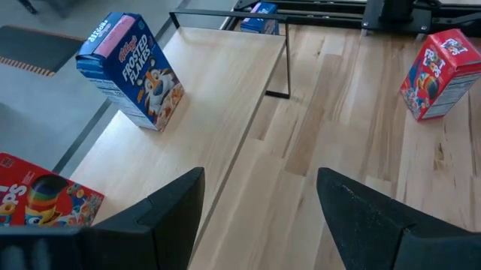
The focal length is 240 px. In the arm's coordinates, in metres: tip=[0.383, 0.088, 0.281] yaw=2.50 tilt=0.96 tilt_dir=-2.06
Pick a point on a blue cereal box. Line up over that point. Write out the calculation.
Blue cereal box: pixel (122, 63)
Going straight down, the gripper lands at: (293, 261)
Error right in the image ≈ -0.136 m
Error up in the image ≈ 0.147 m
Image right, in the arm's axes = (cos(yaw), sin(yaw)) = (cos(2.50), sin(2.50)) = (-0.801, 0.598)
Image up, in the arm's axes = (-sin(yaw), cos(yaw)) = (-0.598, -0.801)
Move = error right × image right + error up × image up = -0.136 × (-0.801, 0.598) + 0.147 × (-0.598, -0.801) = (0.021, -0.199) m
Goal = tip + move = (0.383, 0.088) + (0.021, -0.199) = (0.404, -0.111) m
Length of the move = √(0.021² + (-0.199)²) = 0.200 m
Lined up already (within 0.02 m)? 0.200 ≥ 0.02, so no
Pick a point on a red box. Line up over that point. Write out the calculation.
Red box: pixel (445, 72)
Going straight down, the gripper lands at: (293, 261)
Error right in the image ≈ 0.235 m
Error up in the image ≈ 0.212 m
Image right, in the arm's axes = (cos(yaw), sin(yaw)) = (cos(2.50), sin(2.50)) = (-0.801, 0.598)
Image up, in the arm's axes = (-sin(yaw), cos(yaw)) = (-0.598, -0.801)
Move = error right × image right + error up × image up = 0.235 × (-0.801, 0.598) + 0.212 × (-0.598, -0.801) = (-0.315, -0.029) m
Goal = tip + move = (0.383, 0.088) + (-0.315, -0.029) = (0.068, 0.059) m
Length of the move = √((-0.315)² + (-0.029)²) = 0.316 m
Lined up already (within 0.02 m)? 0.316 ≥ 0.02, so no
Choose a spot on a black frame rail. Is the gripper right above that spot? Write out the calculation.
Black frame rail: pixel (181, 11)
Going straight down, the gripper lands at: (293, 261)
Error right in the image ≈ -0.134 m
Error up in the image ≈ 0.357 m
Image right, in the arm's axes = (cos(yaw), sin(yaw)) = (cos(2.50), sin(2.50)) = (-0.801, 0.598)
Image up, in the arm's axes = (-sin(yaw), cos(yaw)) = (-0.598, -0.801)
Move = error right × image right + error up × image up = -0.134 × (-0.801, 0.598) + 0.357 × (-0.598, -0.801) = (-0.106, -0.366) m
Goal = tip + move = (0.383, 0.088) + (-0.106, -0.366) = (0.277, -0.278) m
Length of the move = √((-0.106)² + (-0.366)²) = 0.381 m
Lined up (within 0.02 m)? 0.381 ≥ 0.02, so no
